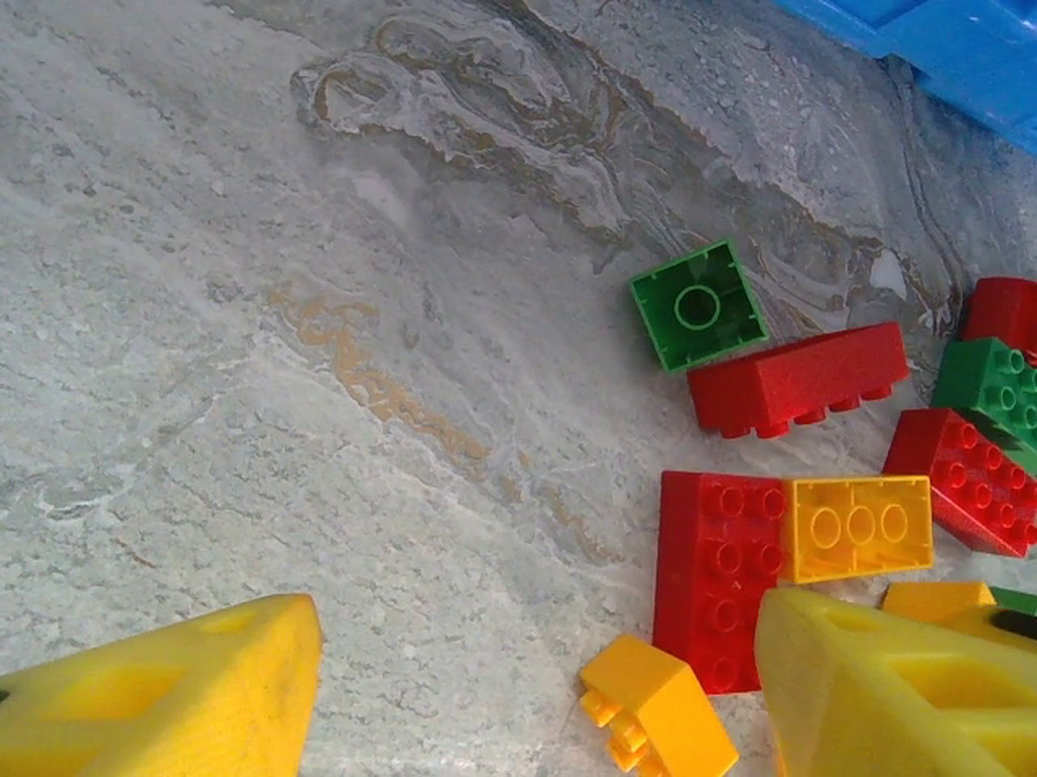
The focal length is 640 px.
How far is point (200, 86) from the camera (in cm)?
15.7
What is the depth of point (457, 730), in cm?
17.0
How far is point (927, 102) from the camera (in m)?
0.27
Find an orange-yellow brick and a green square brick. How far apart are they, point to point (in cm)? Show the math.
Orange-yellow brick: at (851, 526), depth ≈ 21.1 cm
Green square brick: at (697, 303), depth ≈ 19.3 cm
Gap in the image plane ≈ 9.2 cm
Depth gap = 21.1 - 19.3 = 1.8 cm
Distance = sqrt(gap in the image plane^2 + depth gap^2) = sqrt(9.2^2 + 1.8^2) = 9.4 cm
